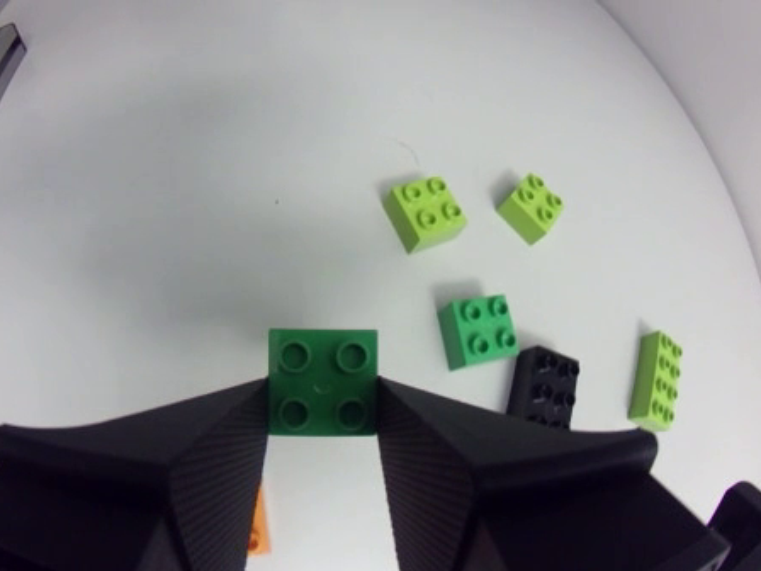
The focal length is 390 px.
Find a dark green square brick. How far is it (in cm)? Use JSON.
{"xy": [321, 383], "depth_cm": 10.7}
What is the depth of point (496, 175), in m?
0.229
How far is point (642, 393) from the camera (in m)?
0.181
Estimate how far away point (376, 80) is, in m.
0.244
